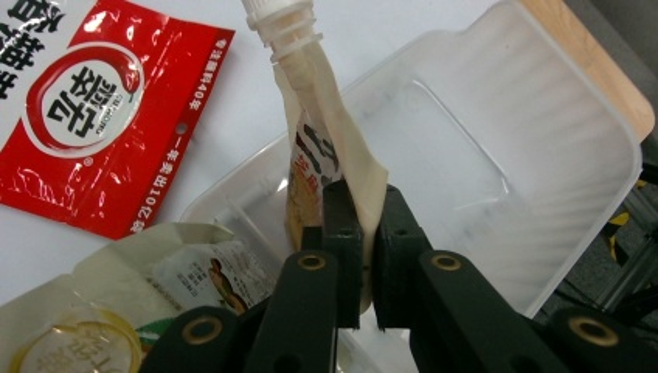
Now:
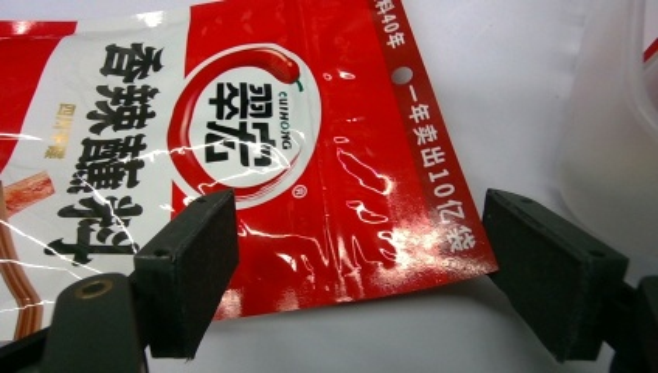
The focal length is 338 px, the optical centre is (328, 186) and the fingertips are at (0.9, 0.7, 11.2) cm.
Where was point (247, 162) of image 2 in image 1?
[71, 129]
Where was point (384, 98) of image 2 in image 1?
[164, 136]
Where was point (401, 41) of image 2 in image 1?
[196, 107]
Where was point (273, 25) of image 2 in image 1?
[146, 43]
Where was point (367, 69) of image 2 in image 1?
[169, 112]
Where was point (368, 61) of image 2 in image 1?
[173, 107]
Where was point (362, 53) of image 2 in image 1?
[174, 100]
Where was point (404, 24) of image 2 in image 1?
[205, 97]
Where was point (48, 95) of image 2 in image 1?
out of view
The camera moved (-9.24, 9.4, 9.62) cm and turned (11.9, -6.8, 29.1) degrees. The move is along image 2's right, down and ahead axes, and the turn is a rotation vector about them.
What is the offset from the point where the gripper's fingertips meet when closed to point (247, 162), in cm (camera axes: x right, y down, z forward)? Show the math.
Same point in image 1: (71, 129)
Lens distortion: small
Corrected for the turn = (71, 129) rotated by (-11.9, 6.8, -29.1) degrees = (144, 314)
Shift in y = 314 - 162 = 152 px
Pixels from centre = 314 - 186 = 128 px
Depth = (focal length · move down - pixels from centre · move ahead) / shift = (338 · 9.4 - 128 · 9.62) / 152 = (3177.2 - 1231.36) / 152 = 1945.84 / 152 = 12.8 cm
Right of the camera = (x - centre x) · depth / focal length = (247 - 328) · 12.8 / 338 = -3.1 cm
Down from the camera = (y - centre y) · depth / focal length = (162 - 186) · 12.8 / 338 = -0.9 cm
From the fingertips = (right, down, depth) - fingertips = (-3.1, -0.9, 12.8) - (0.9, 0.7, 11.2) = (-4.0, -1.6, 1.6) cm
Between the fingers? no
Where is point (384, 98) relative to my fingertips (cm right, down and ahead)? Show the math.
Same point in image 1: (164, 136)
Lens distortion: small
Corrected for the turn = (164, 136) rotated by (-11.9, 6.8, -29.1) degrees = (221, 278)
Shift in y = 278 - 98 = 180 px
Pixels from centre = 278 - 186 = 92 px
Depth = (focal length · move down - pixels from centre · move ahead) / shift = (338 · 9.4 - 92 · 9.62) / 180 = (3177.2 - 885.04) / 180 = 2292.16 / 180 = 12.7 cm
Right of the camera = (x - centre x) · depth / focal length = (384 - 328) · 12.7 / 338 = 2.1 cm
Down from the camera = (y - centre y) · depth / focal length = (98 - 186) · 12.7 / 338 = -3.3 cm
From the fingertips = (right, down, depth) - fingertips = (2.1, -3.3, 12.7) - (0.9, 0.7, 11.2) = (1.2, -4.0, 1.5) cm
Between the fingers? no
